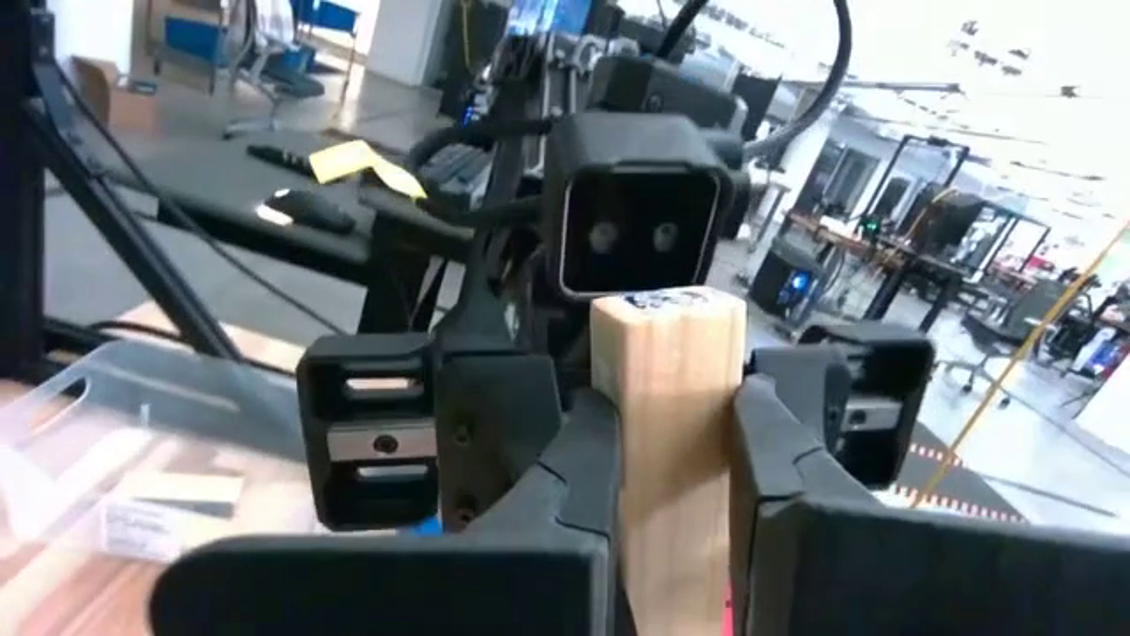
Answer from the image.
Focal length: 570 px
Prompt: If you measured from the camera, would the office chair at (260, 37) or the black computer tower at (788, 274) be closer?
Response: The office chair.

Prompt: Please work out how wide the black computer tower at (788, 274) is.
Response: 47 centimeters.

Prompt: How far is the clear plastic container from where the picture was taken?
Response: 45 centimeters.

